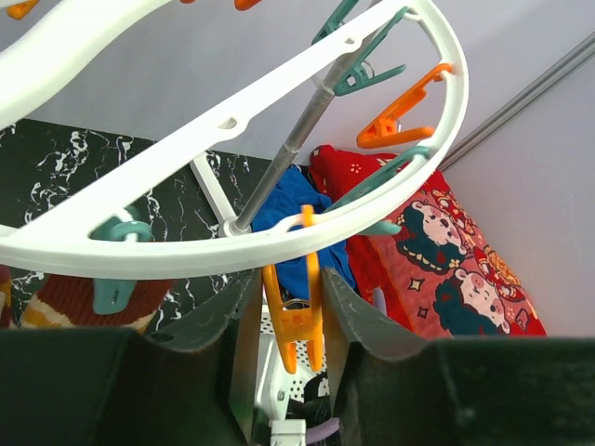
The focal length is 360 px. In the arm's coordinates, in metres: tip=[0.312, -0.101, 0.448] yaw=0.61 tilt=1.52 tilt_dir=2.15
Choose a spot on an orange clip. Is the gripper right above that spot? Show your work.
Orange clip: pixel (381, 134)
Going straight down, the gripper lands at: (126, 421)
Offset right in the image ≈ 0.061 m
Offset up in the image ≈ 0.121 m
Image right, in the arm's axes = (cos(yaw), sin(yaw)) = (cos(0.61), sin(0.61)) = (0.820, 0.573)
Image up, in the arm's axes = (-sin(yaw), cos(yaw)) = (-0.573, 0.820)
Move = offset right × image right + offset up × image up = 0.061 × (0.820, 0.573) + 0.121 × (-0.573, 0.820) = (-0.019, 0.134) m
Target = tip + move = (0.312, -0.101) + (-0.019, 0.134) = (0.293, 0.033) m
Length of the move = √((-0.019)² + 0.134²) = 0.135 m
Lined up (within 0.02 m)? 0.135 ≥ 0.02, so no
